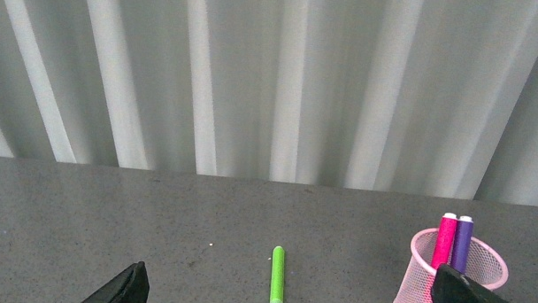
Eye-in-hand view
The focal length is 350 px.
For alignment with the purple pen, is a rightward move of the end effector required?
yes

Robot, how far forward along the tool axis is the purple pen from your fingertips (centimetres)? A rough figure will do.
22 cm

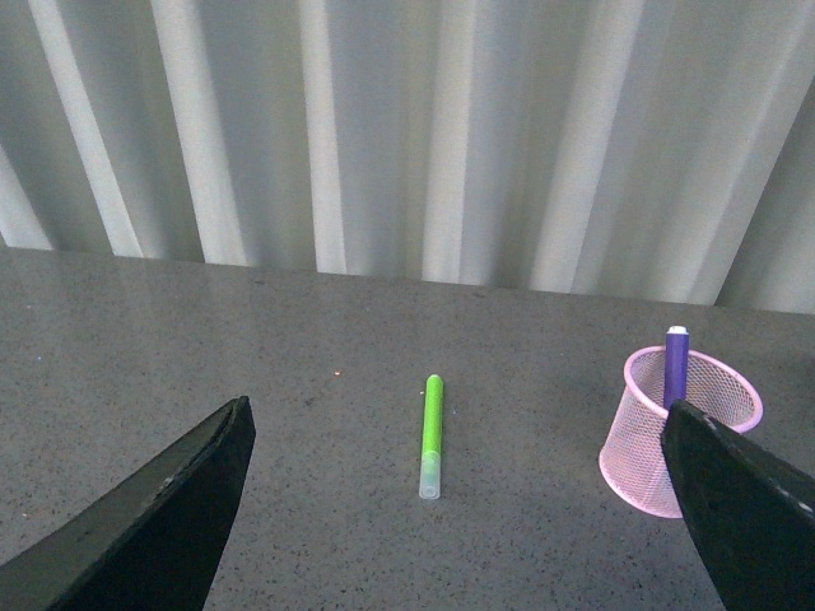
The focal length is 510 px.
For alignment with the purple pen, is a rightward move of the end effector required?
yes

Robot, how far forward along the tool axis is the purple pen from your fingertips (centimetres)? A rough figure will do.
24 cm

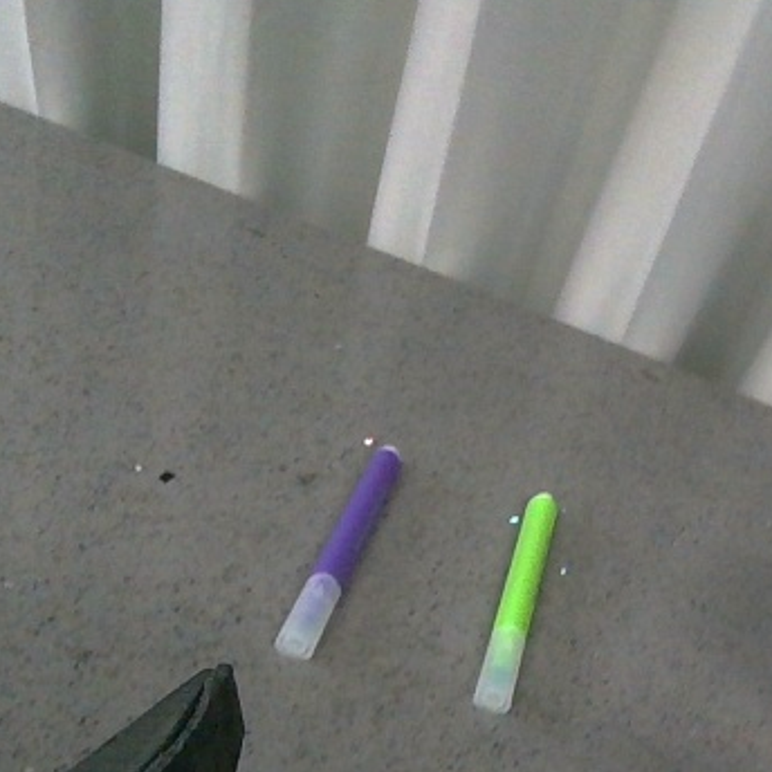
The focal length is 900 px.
For alignment with the purple pen, is a rightward move of the end effector required?
no

Robot, how far forward along the tool axis is the purple pen from your fingertips (centimetres)? A rough figure will do.
25 cm

